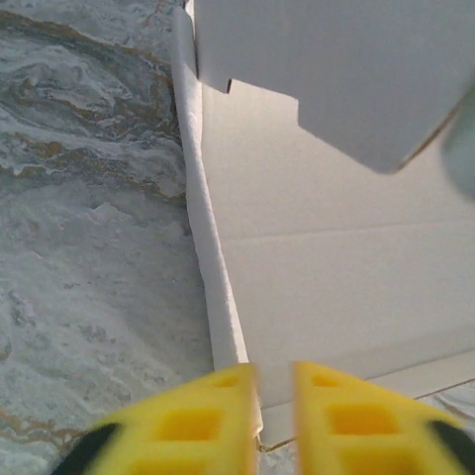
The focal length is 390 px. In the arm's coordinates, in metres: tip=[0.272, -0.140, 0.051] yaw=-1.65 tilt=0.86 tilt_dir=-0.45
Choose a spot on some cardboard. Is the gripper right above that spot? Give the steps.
Cardboard: at (346, 267)
Spot straight below the gripper: (226, 381)
Offset right in the picture: about 0.047 m
Offset up in the picture: about 0.043 m
Picture right, in the arm's axes = (cos(yaw), sin(yaw)) = (cos(-1.65), sin(-1.65)) = (-0.079, -0.997)
Picture up, in the arm's axes = (-sin(yaw), cos(yaw)) = (0.997, -0.079)
Move = offset right * picture right + offset up * picture up = 0.047 * (-0.079, -0.997) + 0.043 * (0.997, -0.079) = (0.039, -0.050) m
Target = tip + move = (0.272, -0.140) + (0.039, -0.050) = (0.311, -0.190) m
Distance to move = sqrt(0.039^2 + (-0.050)^2) = 0.063 m
Lined up (within 0.02 m)? 0.063 >= 0.02, so no
